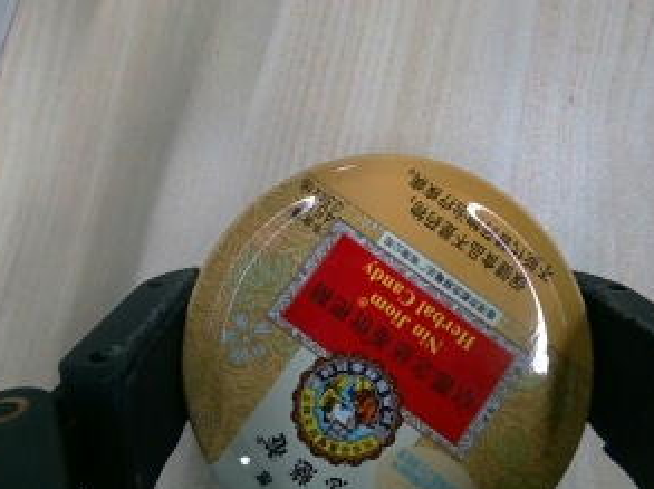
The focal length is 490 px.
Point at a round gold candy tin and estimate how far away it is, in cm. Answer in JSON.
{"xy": [389, 342], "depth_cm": 8.4}
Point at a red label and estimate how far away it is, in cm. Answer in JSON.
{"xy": [364, 313], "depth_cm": 8.5}
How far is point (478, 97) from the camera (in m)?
0.115
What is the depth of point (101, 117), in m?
0.114
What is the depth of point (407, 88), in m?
0.115
